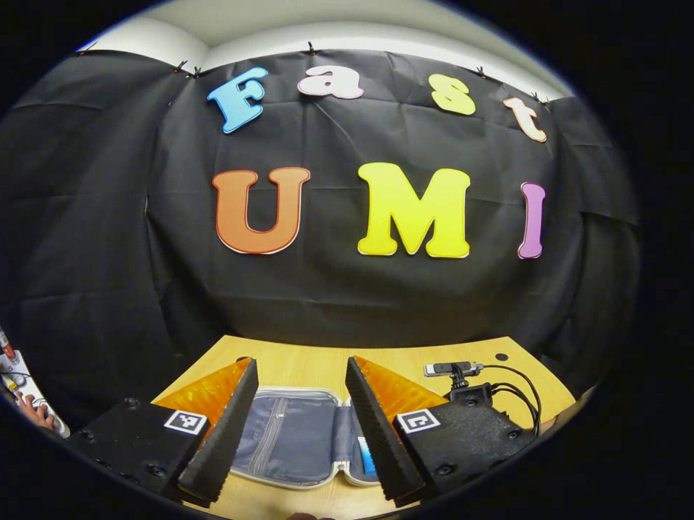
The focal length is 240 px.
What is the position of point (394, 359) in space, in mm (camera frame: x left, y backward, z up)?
(-152, -619, -332)

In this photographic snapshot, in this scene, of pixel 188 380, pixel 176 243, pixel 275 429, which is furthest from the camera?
pixel 176 243

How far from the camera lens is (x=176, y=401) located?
2.46 inches

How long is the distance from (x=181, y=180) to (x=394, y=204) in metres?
0.669

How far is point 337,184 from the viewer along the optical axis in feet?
2.024

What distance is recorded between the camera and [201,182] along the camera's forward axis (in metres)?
0.590

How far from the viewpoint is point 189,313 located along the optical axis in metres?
0.633

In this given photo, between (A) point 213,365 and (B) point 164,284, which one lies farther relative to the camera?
(B) point 164,284

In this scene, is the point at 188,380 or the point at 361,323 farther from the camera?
the point at 361,323

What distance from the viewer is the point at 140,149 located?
43.0 cm

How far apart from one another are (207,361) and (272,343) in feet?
0.714

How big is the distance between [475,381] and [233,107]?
1.246 metres

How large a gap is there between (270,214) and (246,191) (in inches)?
4.63

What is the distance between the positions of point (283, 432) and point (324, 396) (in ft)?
0.413

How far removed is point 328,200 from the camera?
2.039 ft

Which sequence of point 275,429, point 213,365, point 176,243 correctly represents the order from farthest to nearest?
point 176,243, point 213,365, point 275,429

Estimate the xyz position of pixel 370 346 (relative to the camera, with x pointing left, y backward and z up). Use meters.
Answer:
(-0.083, -0.678, -0.308)

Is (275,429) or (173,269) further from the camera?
(173,269)

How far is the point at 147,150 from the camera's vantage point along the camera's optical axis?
459 mm

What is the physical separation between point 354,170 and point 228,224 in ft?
1.357

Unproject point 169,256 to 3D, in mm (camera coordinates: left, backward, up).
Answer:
(574, -586, 14)

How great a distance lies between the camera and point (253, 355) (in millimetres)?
557

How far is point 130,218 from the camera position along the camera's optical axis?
458mm
